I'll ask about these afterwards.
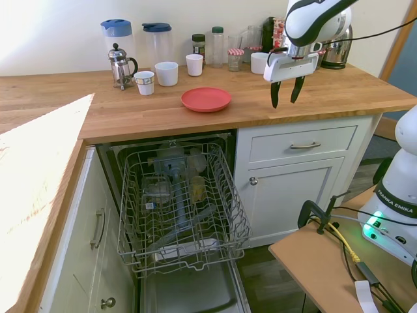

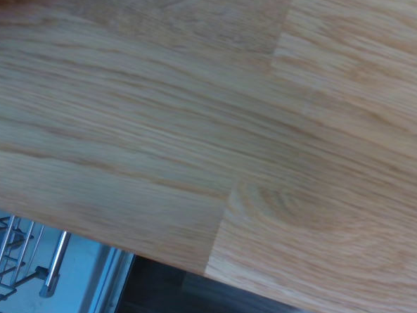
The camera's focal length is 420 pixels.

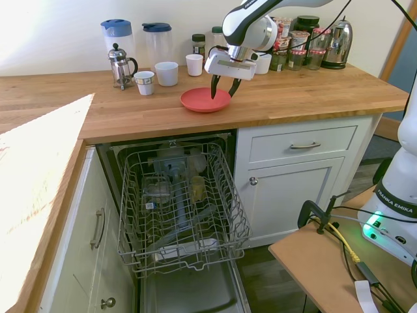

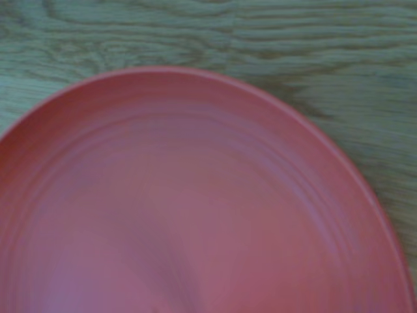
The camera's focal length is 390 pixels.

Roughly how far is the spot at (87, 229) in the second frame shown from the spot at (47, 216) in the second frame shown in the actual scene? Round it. 2 centimeters
